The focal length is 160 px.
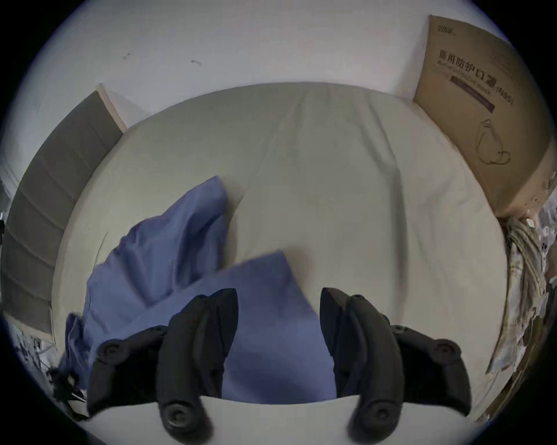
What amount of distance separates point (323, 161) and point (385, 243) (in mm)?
146

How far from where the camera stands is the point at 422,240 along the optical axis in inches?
6.28

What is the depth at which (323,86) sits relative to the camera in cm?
42.8

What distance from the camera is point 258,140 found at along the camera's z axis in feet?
0.902

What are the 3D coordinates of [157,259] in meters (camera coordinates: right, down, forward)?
(-0.156, 0.047, 0.172)

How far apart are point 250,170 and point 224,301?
0.194 m

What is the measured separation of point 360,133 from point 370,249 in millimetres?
239

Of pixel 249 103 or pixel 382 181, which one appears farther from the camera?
pixel 249 103

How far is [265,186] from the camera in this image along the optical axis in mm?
218

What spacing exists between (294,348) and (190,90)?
88.0 cm

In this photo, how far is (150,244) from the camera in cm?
18.2

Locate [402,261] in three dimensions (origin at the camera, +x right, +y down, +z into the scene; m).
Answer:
(0.143, 0.045, 0.152)

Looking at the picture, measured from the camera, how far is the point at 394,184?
0.670 ft

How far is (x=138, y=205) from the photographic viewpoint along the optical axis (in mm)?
234

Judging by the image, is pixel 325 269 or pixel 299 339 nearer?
pixel 299 339

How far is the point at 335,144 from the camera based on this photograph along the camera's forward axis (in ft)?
0.828

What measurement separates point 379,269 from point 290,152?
8.23 inches

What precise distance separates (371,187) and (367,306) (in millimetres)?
182

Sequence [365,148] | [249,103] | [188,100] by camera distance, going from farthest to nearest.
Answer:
[188,100] > [249,103] > [365,148]

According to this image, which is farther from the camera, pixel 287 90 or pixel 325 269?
pixel 287 90

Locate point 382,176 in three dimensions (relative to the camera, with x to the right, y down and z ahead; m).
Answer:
(0.158, -0.071, 0.212)

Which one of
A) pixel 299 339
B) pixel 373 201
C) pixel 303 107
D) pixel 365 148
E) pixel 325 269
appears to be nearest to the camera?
pixel 299 339

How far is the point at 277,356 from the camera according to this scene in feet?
0.393
